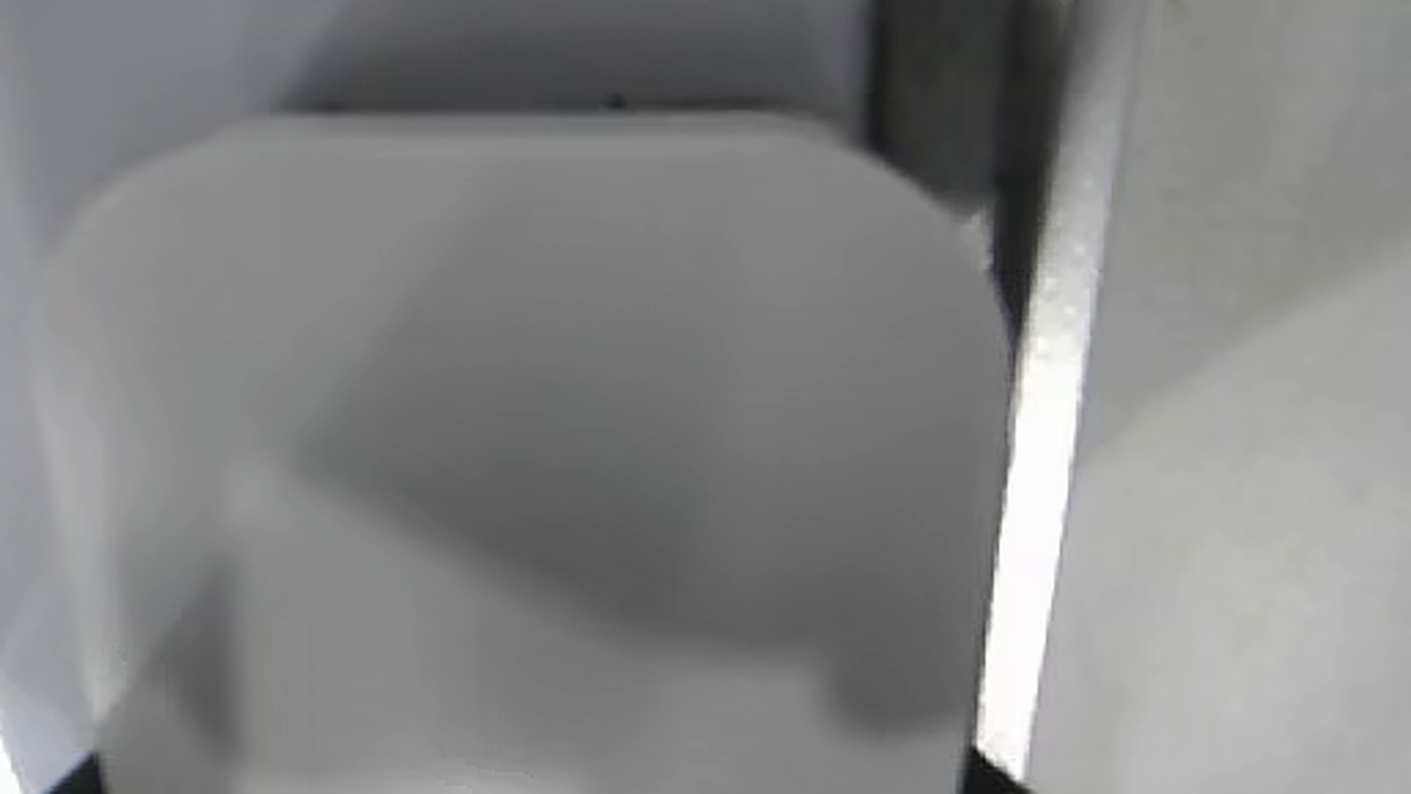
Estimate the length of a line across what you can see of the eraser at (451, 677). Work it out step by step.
Actual size ≈ 5.7 cm
Edge pixels: (144, 677), (973, 677)
Apparent size = 973 − 144 = 829 px
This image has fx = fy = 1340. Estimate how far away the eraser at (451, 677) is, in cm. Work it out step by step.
Depth = focal length × actual size / apparent size = 1340 × 5.7 / 829 = 9.2 cm
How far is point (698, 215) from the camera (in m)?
0.081
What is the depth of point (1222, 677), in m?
0.135
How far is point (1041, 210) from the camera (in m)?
0.108
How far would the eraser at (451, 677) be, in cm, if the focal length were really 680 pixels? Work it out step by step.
Depth = focal length × actual size / apparent size = 680 × 5.7 / 829 = 4.7 cm
